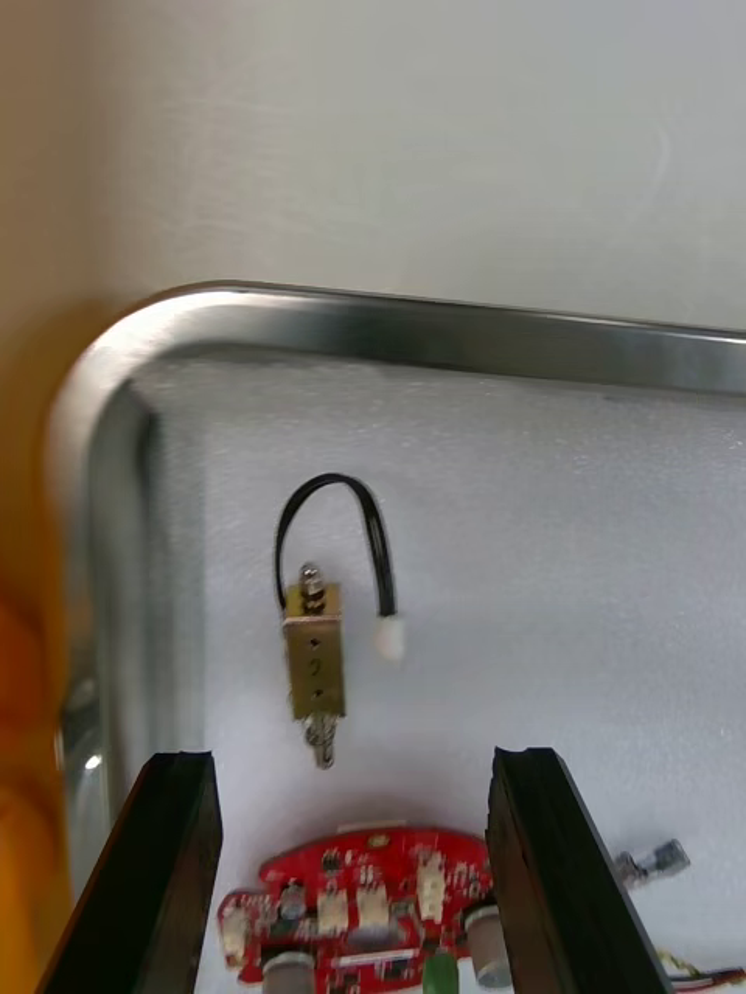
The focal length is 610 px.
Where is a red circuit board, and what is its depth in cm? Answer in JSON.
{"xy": [364, 909], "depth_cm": 17.0}
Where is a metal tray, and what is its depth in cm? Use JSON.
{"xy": [599, 578], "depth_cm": 16.0}
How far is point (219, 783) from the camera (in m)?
0.17
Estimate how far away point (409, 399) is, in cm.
14.3
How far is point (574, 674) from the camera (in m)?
0.17
